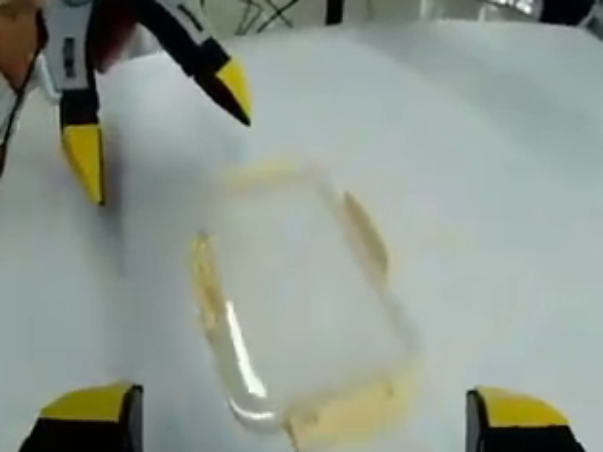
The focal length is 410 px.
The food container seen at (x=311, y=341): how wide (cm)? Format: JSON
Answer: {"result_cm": 11.1}
